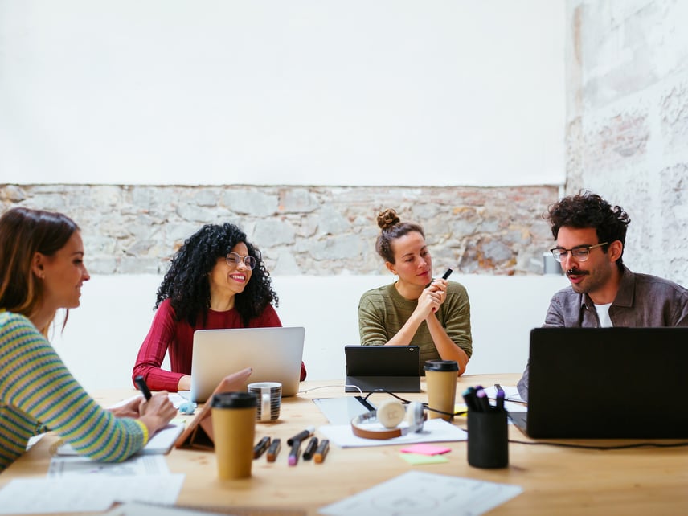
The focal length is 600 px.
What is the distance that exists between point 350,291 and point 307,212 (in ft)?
1.90

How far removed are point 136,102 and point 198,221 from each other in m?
0.84

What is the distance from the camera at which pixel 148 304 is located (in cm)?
375

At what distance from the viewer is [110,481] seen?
1144 mm

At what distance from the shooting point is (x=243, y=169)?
3860 millimetres

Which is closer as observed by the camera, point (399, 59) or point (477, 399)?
point (477, 399)

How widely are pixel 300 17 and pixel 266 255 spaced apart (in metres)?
1.57

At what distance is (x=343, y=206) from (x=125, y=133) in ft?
4.71

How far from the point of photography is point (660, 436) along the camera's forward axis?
141 cm

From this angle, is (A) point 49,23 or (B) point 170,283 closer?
(B) point 170,283

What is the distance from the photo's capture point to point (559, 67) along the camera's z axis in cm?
409

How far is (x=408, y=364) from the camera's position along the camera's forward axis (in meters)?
2.15

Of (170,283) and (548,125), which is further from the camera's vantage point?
(548,125)

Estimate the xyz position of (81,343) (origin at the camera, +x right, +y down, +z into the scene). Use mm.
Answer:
(-1583, 517, 3673)

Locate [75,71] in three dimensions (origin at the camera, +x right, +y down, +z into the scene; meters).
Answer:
(-1.67, -1.16, 3.78)

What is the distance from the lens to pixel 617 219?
7.26 feet

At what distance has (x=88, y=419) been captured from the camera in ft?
4.05

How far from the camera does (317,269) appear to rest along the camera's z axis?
3900 mm

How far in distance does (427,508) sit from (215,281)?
1.80 meters

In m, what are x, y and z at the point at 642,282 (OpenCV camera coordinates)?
(1.04, 0.09, 2.09)

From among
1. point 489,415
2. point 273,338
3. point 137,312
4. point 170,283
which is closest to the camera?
point 489,415

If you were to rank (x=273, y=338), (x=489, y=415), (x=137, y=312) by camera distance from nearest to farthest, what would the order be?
(x=489, y=415) → (x=273, y=338) → (x=137, y=312)

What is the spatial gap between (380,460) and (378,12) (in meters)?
3.41
